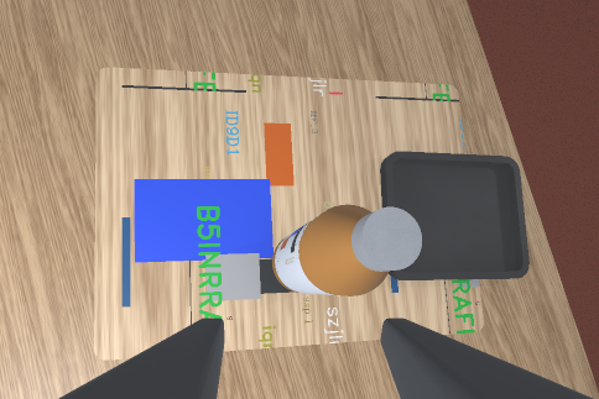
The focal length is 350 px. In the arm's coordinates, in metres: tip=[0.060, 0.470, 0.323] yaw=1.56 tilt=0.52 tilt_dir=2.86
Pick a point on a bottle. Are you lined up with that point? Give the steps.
Bottle: at (340, 248)
Spot straight below the gripper: (239, 300)
Error right in the picture ~ 0.042 m
Error up in the picture ~ 0.032 m
Picture right, in the arm's axes = (cos(yaw), sin(yaw)) = (cos(1.56), sin(1.56)) = (0.011, 1.000)
Picture up, in the arm's axes = (-sin(yaw), cos(yaw)) = (-1.000, 0.011)
Move = error right * picture right + error up * picture up = 0.042 * (0.011, 1.000) + 0.032 * (-1.000, 0.011) = (-0.032, 0.042) m
Goal = tip + move = (0.060, 0.470) + (-0.032, 0.042) = (0.028, 0.512) m
Length of the move = sqrt((-0.032)**2 + 0.042**2) = 0.053 m
Lined up (within 0.02 m)? 0.053 >= 0.02, so no
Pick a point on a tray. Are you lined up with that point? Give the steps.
Tray: at (459, 214)
Spot straight below the gripper: (239, 300)
Error right in the picture ~ 0.224 m
Error up in the picture ~ 0.086 m
Picture right, in the arm's axes = (cos(yaw), sin(yaw)) = (cos(1.56), sin(1.56)) = (0.011, 1.000)
Picture up, in the arm's axes = (-sin(yaw), cos(yaw)) = (-1.000, 0.011)
Move = error right * picture right + error up * picture up = 0.224 * (0.011, 1.000) + 0.086 * (-1.000, 0.011) = (-0.084, 0.225) m
Goal = tip + move = (0.060, 0.470) + (-0.084, 0.225) = (-0.024, 0.695) m
Length of the move = sqrt((-0.084)**2 + 0.225**2) = 0.240 m
Lined up (within 0.02 m)? 0.240 >= 0.02, so no
